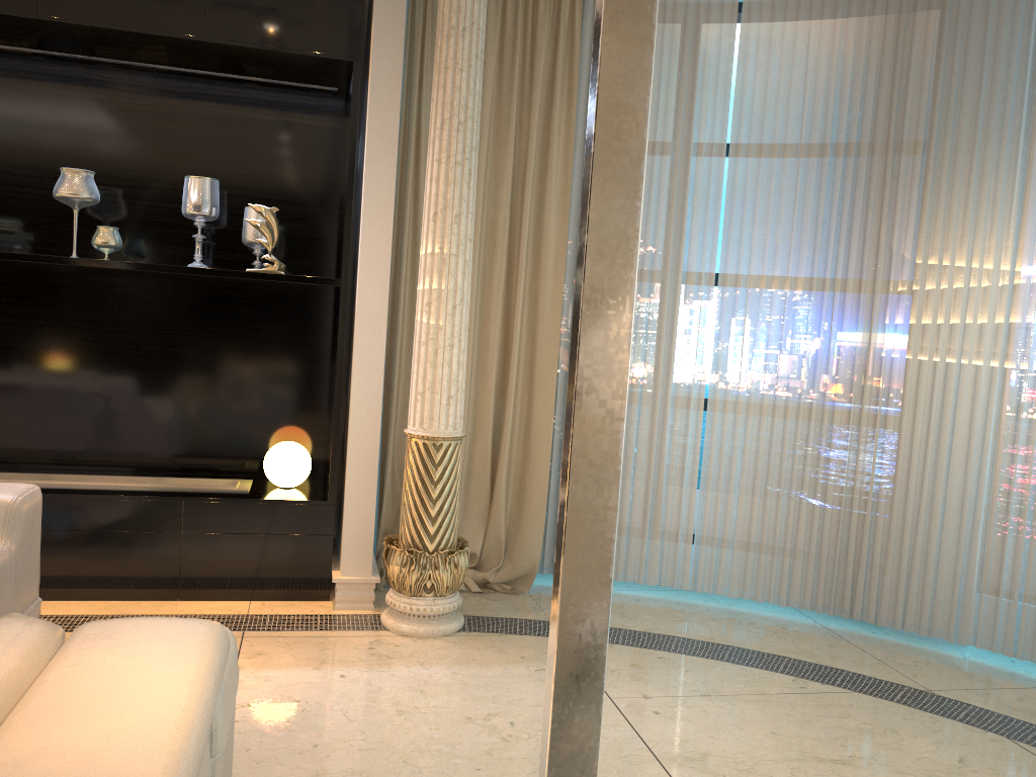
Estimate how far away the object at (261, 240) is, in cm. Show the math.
Endpoints: (257, 203), (263, 271)
Real size ≈ 31.1 cm
Size in the image = √((263 - 257)² + (271 - 203)²) = 68 px
Focal length ≈ 900 px
Distance = focal length × real size / size in the image = 900 × 31.1 / 68 = 411.6 cm
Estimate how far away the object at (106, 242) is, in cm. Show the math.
Endpoints: (106, 225), (106, 260)
Real size ≈ 14.8 cm
Size in the image = 260 - 225 = 35 px
Distance = focal length × real size / size in the image = 900 × 14.8 / 35 = 380.6 cm
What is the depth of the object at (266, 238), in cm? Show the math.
Endpoints: (260, 204), (264, 273)
Real size ≈ 29.8 cm
Size in the image = √((264 - 260)² + (273 - 204)²) = 69 px
Distance = focal length × real size / size in the image = 900 × 29.8 / 69 = 388.7 cm
